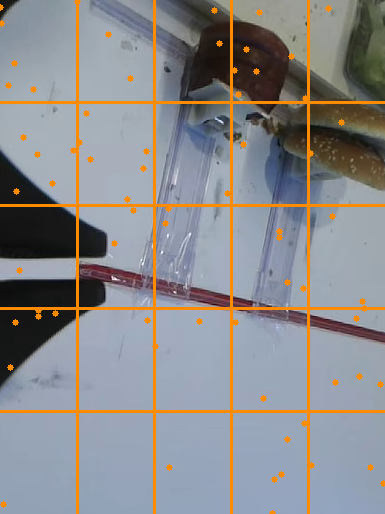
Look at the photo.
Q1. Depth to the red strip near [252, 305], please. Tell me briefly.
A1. It's roughly 387 millimetres from the lens.

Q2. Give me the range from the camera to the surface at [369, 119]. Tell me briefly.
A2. Somewhere near 327 millimetres.

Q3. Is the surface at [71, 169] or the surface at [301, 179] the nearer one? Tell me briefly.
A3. Looks like the surface at [71, 169].

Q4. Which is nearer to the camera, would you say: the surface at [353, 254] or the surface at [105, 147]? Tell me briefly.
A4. The closer one is the surface at [105, 147].

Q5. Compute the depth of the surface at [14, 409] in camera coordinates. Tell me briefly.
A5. Somewhere near 279 millimetres.

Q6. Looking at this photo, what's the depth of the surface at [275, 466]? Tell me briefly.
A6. Roughly 408 millimetres from the viewpoint.

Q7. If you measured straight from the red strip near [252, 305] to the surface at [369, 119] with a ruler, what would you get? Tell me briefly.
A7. Looks like 164 millimetres.

